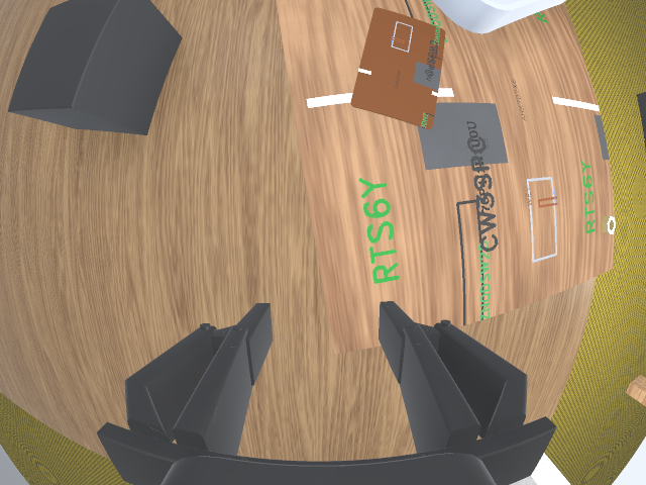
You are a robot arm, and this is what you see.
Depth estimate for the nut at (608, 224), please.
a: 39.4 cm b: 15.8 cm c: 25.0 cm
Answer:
b
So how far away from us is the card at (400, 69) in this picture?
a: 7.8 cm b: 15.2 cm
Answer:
b
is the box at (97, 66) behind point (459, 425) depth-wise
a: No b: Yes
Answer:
b
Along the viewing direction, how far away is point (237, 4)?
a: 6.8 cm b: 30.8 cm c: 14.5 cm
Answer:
c
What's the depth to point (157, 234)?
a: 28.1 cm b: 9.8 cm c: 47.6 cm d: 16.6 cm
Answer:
d
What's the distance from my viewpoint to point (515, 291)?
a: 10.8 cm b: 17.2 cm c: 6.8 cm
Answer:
b
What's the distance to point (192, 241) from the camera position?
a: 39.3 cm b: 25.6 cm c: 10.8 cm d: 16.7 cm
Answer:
d
